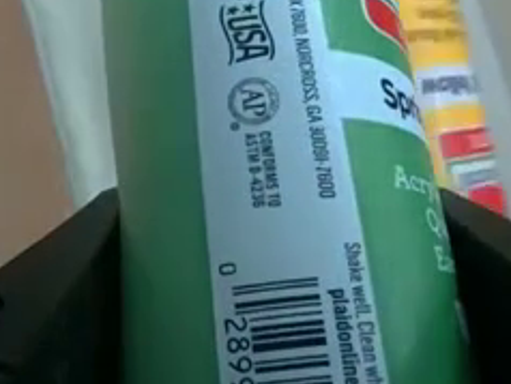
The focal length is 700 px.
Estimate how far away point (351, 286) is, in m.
0.078
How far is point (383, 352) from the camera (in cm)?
7.6
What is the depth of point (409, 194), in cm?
8.5
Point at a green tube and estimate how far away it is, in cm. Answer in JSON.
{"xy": [297, 378], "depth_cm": 7.5}
